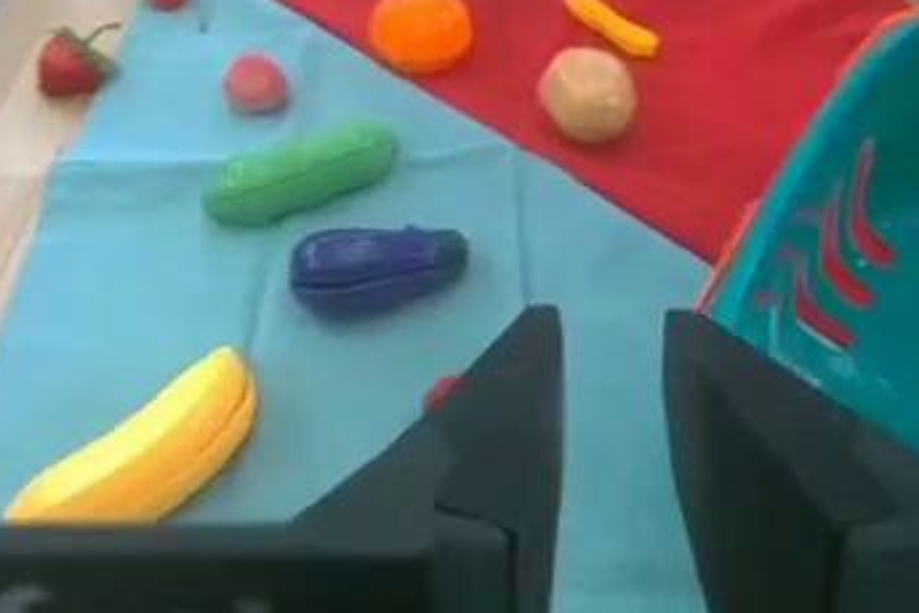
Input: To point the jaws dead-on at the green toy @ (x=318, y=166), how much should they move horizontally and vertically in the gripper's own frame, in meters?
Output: 0.111 metres to the left, 0.061 metres down
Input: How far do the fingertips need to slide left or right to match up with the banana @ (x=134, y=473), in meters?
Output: 0.146 metres to the left
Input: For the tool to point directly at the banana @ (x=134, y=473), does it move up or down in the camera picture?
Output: down
